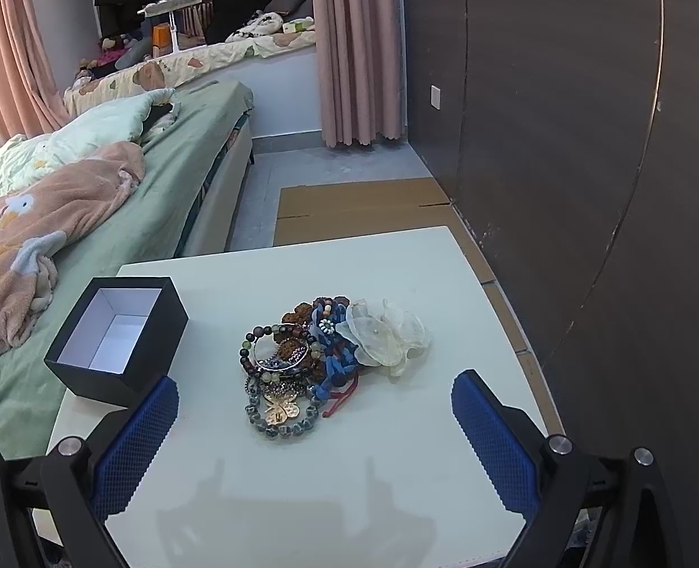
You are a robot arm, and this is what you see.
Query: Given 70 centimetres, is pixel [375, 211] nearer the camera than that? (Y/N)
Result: N
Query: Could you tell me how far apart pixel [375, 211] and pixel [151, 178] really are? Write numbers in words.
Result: Eighty-six centimetres
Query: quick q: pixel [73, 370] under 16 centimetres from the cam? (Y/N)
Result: N
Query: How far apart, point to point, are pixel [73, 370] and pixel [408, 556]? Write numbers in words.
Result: Thirty centimetres
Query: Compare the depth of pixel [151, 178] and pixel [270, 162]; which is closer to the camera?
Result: Pixel [151, 178]
